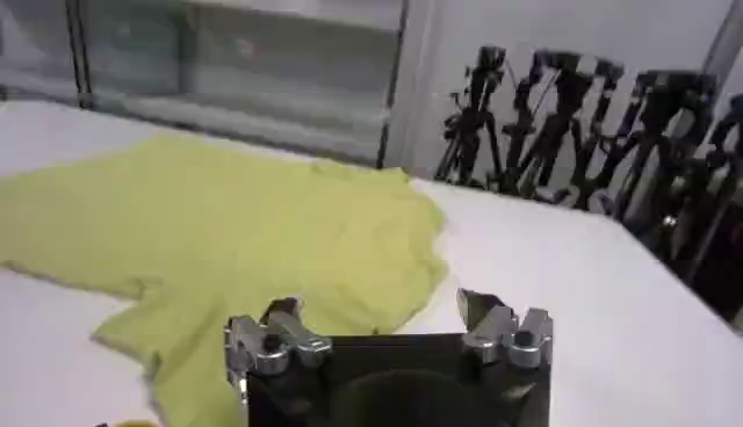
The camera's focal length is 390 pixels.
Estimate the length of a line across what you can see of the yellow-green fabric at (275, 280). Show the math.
Real size ≈ 28.4 cm
Opposite edges: (56, 280), (437, 280)
Size in pixels = 437 − 56 = 381 px
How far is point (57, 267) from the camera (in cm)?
27.8
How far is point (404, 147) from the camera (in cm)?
164.3
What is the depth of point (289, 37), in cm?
128.3
